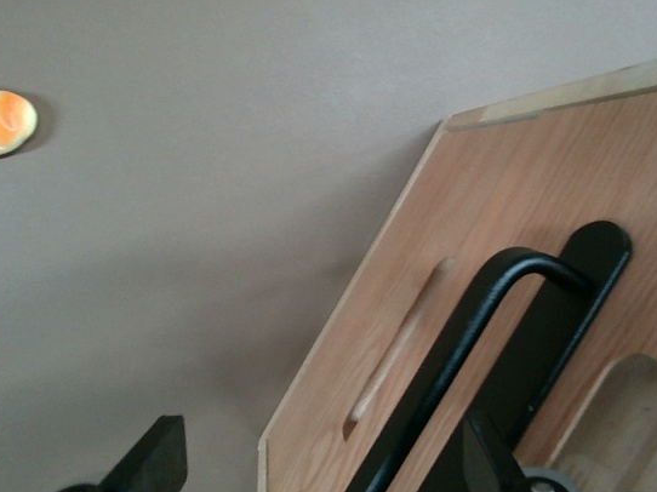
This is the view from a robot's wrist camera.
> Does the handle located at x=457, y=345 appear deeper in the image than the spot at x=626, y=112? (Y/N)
N
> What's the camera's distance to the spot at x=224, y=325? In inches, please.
The spot at x=224, y=325 has a depth from the camera of 15.9 inches.
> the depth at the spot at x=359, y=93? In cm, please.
From the viewpoint of this photo, the spot at x=359, y=93 is 38.5 centimeters away.
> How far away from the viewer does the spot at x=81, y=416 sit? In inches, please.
In camera coordinates, the spot at x=81, y=416 has a depth of 15.8 inches.
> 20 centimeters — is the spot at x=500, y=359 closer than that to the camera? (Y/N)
Y
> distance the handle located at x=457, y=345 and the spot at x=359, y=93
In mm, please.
In the real scene, the handle located at x=457, y=345 and the spot at x=359, y=93 are separated by 286 millimeters, point to point.
